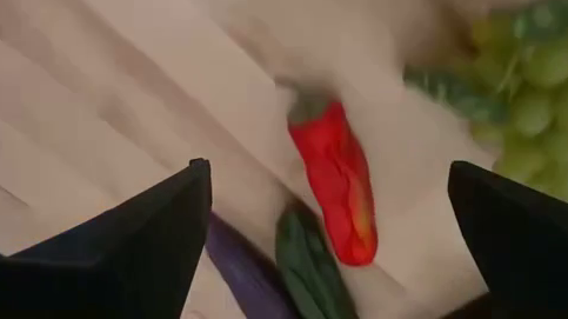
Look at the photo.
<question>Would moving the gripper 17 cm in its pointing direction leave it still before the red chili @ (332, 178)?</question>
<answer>no</answer>
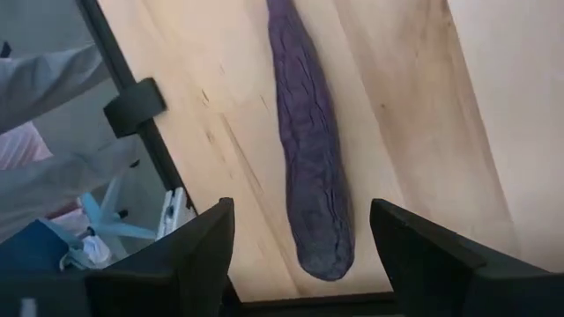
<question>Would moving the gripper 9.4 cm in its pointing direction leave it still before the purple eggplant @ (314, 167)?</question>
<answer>no</answer>
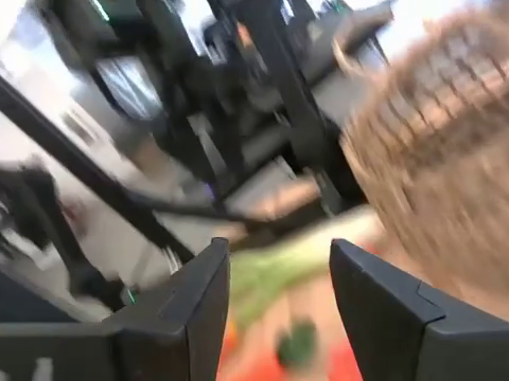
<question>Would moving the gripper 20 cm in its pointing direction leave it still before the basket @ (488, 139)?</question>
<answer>no</answer>
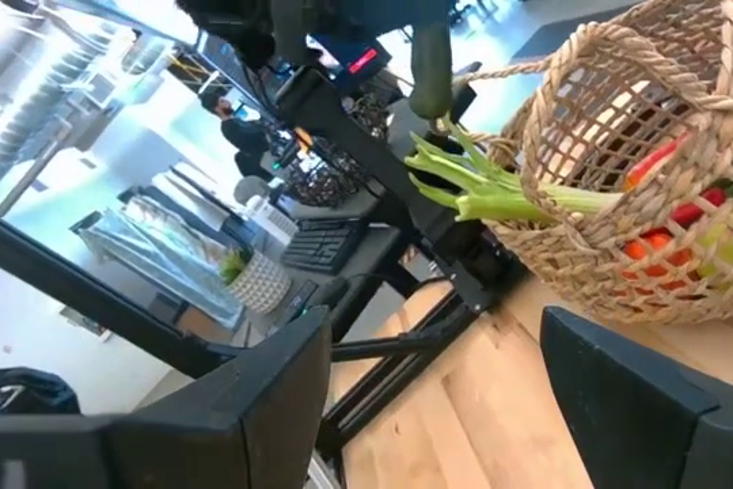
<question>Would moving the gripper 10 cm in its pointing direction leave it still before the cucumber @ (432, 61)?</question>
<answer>yes</answer>
